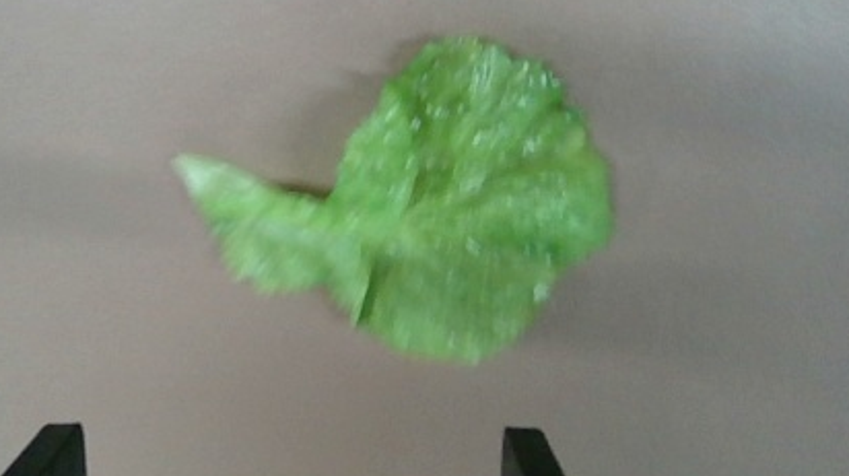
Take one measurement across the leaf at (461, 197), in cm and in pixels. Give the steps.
Physical size ≈ 14.5 cm
Edge pixels: (260, 290), (588, 140)
Size in the image = √((588 − 260)² + (290 − 140)²) = 361 px
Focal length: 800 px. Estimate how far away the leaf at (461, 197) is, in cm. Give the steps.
Depth = focal length × physical size / size in the image = 800 × 14.5 / 361 = 32.1 cm
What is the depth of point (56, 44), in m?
0.314
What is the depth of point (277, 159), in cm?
32.3
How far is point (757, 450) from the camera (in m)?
0.348
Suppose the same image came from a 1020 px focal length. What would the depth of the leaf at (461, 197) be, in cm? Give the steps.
Depth = focal length × physical size / size in the image = 1020 × 14.5 / 361 = 41.0 cm
